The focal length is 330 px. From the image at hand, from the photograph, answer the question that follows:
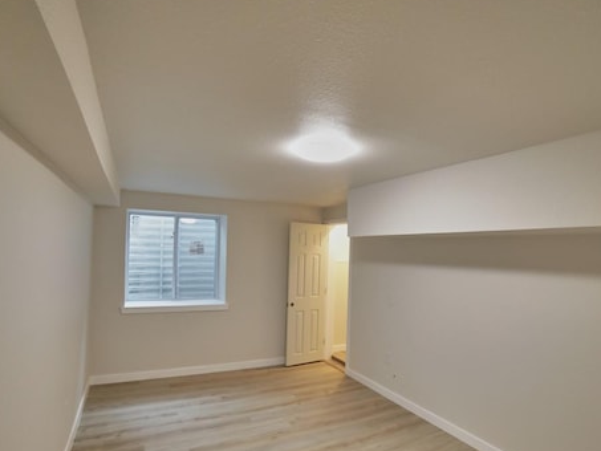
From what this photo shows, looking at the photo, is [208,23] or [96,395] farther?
[96,395]

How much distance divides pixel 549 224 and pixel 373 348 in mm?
2514

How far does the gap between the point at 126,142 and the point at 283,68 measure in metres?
1.46

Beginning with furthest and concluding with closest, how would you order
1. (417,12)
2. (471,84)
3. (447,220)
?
(447,220), (471,84), (417,12)

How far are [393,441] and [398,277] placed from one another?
1.57 metres

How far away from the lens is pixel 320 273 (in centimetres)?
498

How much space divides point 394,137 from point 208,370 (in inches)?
148

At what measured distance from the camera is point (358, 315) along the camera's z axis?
13.8ft

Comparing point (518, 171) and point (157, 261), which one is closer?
point (518, 171)

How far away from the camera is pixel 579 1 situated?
35.9 inches

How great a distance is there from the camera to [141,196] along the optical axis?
415 cm

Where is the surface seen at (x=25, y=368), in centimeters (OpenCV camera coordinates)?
(-126, 66, 154)

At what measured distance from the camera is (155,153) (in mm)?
2499

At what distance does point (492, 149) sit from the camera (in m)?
2.19

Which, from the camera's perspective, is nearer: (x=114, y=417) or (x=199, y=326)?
(x=114, y=417)

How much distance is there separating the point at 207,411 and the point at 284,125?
288 cm

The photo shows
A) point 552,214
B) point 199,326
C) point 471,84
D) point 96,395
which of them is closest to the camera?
point 471,84

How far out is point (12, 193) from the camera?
1.37m

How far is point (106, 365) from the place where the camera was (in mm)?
3892

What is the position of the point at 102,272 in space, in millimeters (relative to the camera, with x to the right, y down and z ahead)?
(-2304, 564, 3950)

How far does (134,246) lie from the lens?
4.41m

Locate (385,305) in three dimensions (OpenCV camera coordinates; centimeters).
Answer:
(99, 94, 380)

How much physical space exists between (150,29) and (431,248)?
2951 millimetres
